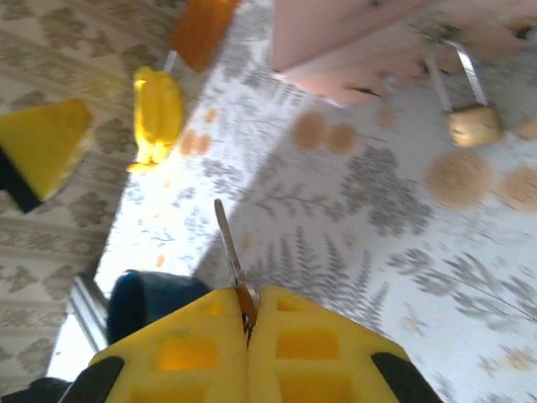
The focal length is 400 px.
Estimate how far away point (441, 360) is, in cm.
24.8
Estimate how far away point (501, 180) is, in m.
0.248
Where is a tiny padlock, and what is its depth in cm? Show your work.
Position in the image: (473, 125)
Endpoints: (445, 39), (480, 145)
Apparent span = √((480 − 445)² + (145 − 39)²) = 112 px
Actual span ≈ 7.2 cm
Depth = focal length × actual span ÷ apparent span = 400 × 7.2 ÷ 112 = 25.7 cm
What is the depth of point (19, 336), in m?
0.688
